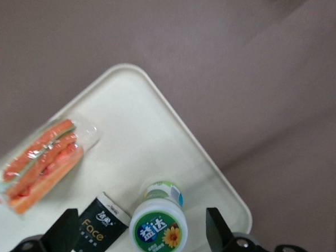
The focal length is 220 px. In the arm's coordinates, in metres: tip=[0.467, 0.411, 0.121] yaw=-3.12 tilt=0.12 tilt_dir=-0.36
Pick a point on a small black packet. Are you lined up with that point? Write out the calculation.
Small black packet: pixel (100, 228)
Where the gripper would land: (161, 169)
Error right in the image ≈ -0.072 m
Error up in the image ≈ -0.066 m
Image right, in the arm's axes = (cos(yaw), sin(yaw)) = (cos(-3.12), sin(-3.12)) = (-1.000, -0.022)
Image up, in the arm's axes = (-sin(yaw), cos(yaw)) = (0.022, -1.000)
Move = error right × image right + error up × image up = -0.072 × (-1.000, -0.022) + (-0.066) × (0.022, -1.000) = (0.071, 0.068) m
New position = tip + move = (0.467, 0.411) + (0.071, 0.068) = (0.538, 0.479) m
Length of the move = √(0.071² + 0.068²) = 0.098 m
Lined up (within 0.02 m)? 0.098 ≥ 0.02, so no
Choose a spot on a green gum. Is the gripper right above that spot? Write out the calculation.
Green gum: pixel (158, 229)
Where the gripper would land: (161, 169)
Error right in the image ≈ 0.005 m
Error up in the image ≈ -0.031 m
Image right, in the arm's axes = (cos(yaw), sin(yaw)) = (cos(-3.12), sin(-3.12)) = (-1.000, -0.022)
Image up, in the arm's axes = (-sin(yaw), cos(yaw)) = (0.022, -1.000)
Move = error right × image right + error up × image up = 0.005 × (-1.000, -0.022) + (-0.031) × (0.022, -1.000) = (-0.006, 0.031) m
New position = tip + move = (0.467, 0.411) + (-0.006, 0.031) = (0.461, 0.442) m
Length of the move = √((-0.006)² + 0.031²) = 0.032 m
Lined up (within 0.02 m)? 0.032 ≥ 0.02, so no
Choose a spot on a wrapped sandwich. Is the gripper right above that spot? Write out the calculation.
Wrapped sandwich: pixel (39, 163)
Where the gripper would land: (161, 169)
Error right in the image ≈ -0.117 m
Error up in the image ≈ 0.023 m
Image right, in the arm's axes = (cos(yaw), sin(yaw)) = (cos(-3.12), sin(-3.12)) = (-1.000, -0.022)
Image up, in the arm's axes = (-sin(yaw), cos(yaw)) = (0.022, -1.000)
Move = error right × image right + error up × image up = -0.117 × (-1.000, -0.022) + 0.023 × (0.022, -1.000) = (0.118, -0.020) m
New position = tip + move = (0.467, 0.411) + (0.118, -0.020) = (0.585, 0.391) m
Length of the move = √(0.118² + (-0.020)²) = 0.120 m
Lined up (within 0.02 m)? 0.120 ≥ 0.02, so no
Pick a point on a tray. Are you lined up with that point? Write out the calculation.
Tray: pixel (145, 124)
Where the gripper would land: (161, 169)
Error right in the image ≈ -0.019 m
Error up in the image ≈ 0.057 m
Image right, in the arm's axes = (cos(yaw), sin(yaw)) = (cos(-3.12), sin(-3.12)) = (-1.000, -0.022)
Image up, in the arm's axes = (-sin(yaw), cos(yaw)) = (0.022, -1.000)
Move = error right × image right + error up × image up = -0.019 × (-1.000, -0.022) + 0.057 × (0.022, -1.000) = (0.020, -0.057) m
New position = tip + move = (0.467, 0.411) + (0.020, -0.057) = (0.487, 0.354) m
Length of the move = √(0.020² + (-0.057)²) = 0.060 m
Lined up (within 0.02 m)? 0.060 ≥ 0.02, so no
